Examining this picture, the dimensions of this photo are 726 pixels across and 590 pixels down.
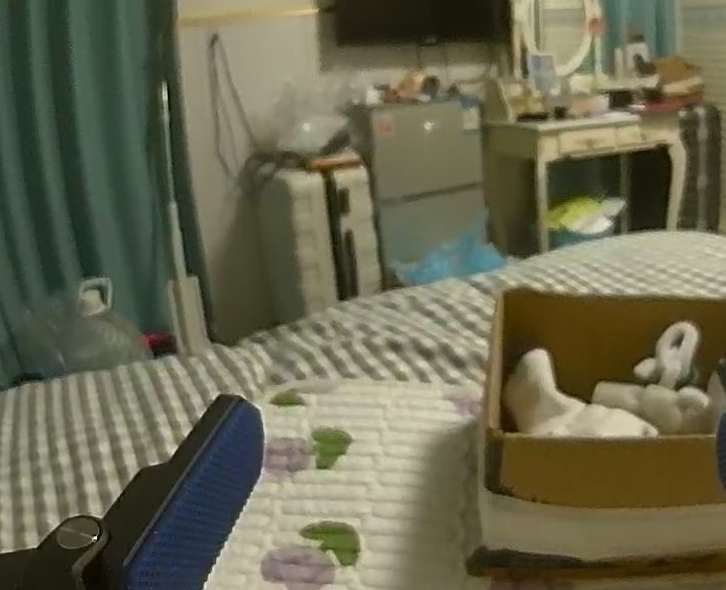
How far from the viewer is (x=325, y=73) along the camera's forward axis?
2.110 metres

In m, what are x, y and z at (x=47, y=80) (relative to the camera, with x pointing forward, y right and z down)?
(1.829, -1.097, -0.676)

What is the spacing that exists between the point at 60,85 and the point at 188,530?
214.5cm

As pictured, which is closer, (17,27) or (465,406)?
(465,406)

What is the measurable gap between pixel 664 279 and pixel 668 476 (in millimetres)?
463

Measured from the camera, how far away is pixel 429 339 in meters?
0.580

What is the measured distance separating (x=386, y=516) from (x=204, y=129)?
6.138 feet

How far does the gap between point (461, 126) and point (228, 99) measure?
2.633ft

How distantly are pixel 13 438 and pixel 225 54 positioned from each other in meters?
1.776

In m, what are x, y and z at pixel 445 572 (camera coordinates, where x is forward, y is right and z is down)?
(0.353, 0.044, 0.170)

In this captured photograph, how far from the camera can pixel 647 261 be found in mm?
734

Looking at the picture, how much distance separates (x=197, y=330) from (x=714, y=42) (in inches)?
98.80

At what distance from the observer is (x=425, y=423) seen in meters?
0.478

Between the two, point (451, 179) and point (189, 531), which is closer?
point (189, 531)

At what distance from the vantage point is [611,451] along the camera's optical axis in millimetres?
282

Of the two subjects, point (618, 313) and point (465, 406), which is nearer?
point (618, 313)

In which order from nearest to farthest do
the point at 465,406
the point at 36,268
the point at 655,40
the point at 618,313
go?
1. the point at 618,313
2. the point at 465,406
3. the point at 36,268
4. the point at 655,40

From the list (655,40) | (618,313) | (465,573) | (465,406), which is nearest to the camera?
(465,573)

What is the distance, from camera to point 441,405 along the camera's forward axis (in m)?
0.498

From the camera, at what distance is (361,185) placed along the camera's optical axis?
1855mm

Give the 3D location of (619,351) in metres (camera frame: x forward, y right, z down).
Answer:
(0.450, 0.195, 0.046)

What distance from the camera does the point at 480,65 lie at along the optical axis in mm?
2294

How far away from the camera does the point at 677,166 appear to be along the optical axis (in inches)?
88.37
